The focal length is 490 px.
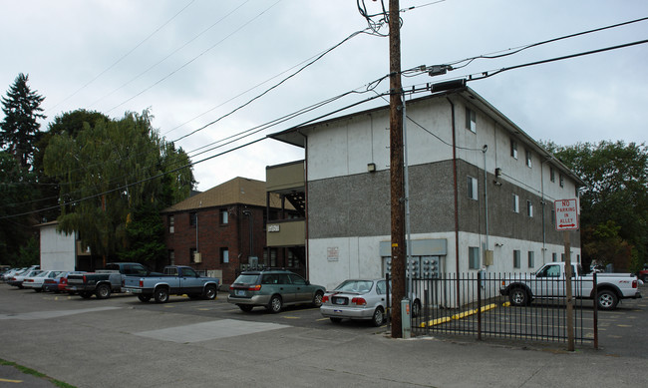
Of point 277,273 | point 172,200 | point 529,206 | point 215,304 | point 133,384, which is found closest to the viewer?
point 133,384

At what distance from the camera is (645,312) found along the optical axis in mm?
17688

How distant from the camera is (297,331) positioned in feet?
45.7

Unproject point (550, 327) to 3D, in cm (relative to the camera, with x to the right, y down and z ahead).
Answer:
(647, 381, 1385)

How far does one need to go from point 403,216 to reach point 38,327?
1210cm

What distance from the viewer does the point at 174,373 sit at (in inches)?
348

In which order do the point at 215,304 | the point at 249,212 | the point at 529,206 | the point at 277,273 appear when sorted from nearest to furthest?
the point at 277,273 < the point at 215,304 < the point at 529,206 < the point at 249,212

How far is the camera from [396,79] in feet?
42.4

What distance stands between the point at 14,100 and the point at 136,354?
85.4 meters

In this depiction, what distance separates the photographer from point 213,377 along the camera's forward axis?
8.48 metres

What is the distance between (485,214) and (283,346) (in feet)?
44.3

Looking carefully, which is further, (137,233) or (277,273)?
(137,233)

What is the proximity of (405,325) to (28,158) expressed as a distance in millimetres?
83417

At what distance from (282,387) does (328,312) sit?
7400 mm

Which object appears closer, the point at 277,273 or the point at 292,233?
the point at 277,273

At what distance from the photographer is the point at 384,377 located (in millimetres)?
8430

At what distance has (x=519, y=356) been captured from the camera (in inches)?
394

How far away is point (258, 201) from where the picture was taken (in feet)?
119

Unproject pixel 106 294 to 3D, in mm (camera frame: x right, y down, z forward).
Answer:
(-12192, 5636, 27156)

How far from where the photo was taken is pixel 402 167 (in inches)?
504

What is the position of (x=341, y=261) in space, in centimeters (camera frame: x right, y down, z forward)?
(81, 315, 2258)

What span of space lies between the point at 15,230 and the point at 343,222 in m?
60.6

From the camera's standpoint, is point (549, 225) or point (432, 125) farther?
point (549, 225)
